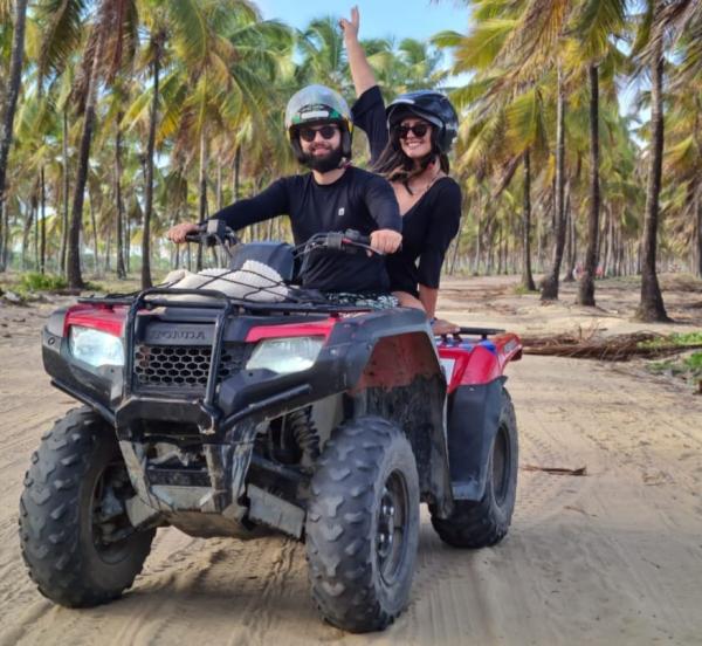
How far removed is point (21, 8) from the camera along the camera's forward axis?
57.4ft

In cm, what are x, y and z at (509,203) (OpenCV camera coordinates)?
(1188, -899, 6769)

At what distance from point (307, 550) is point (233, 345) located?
0.72 m

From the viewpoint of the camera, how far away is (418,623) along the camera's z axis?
3332 mm

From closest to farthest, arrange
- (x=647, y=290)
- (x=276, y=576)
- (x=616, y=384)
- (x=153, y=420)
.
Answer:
(x=153, y=420), (x=276, y=576), (x=616, y=384), (x=647, y=290)

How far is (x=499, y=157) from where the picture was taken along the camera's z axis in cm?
3123

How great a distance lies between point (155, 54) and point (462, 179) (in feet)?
72.1

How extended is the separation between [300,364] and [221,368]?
26 cm

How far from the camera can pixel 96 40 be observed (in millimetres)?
21109

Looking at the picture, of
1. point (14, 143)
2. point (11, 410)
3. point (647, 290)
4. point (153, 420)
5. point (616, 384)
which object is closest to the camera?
point (153, 420)

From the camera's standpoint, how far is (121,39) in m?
21.5

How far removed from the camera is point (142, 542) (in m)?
3.57

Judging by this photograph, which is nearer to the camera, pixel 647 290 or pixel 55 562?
pixel 55 562

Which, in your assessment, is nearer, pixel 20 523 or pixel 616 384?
pixel 20 523

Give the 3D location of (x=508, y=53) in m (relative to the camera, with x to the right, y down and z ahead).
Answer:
(2.78, -4.76, 15.96)

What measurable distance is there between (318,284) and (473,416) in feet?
3.15

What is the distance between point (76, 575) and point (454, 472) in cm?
169

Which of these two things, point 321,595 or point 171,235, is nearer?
point 321,595

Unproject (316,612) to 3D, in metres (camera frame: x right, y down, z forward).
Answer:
(-0.13, 1.09, 3.41)

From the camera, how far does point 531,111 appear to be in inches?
1102

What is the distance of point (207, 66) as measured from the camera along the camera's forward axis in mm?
24797

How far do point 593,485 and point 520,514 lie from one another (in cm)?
89

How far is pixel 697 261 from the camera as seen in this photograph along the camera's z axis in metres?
54.3
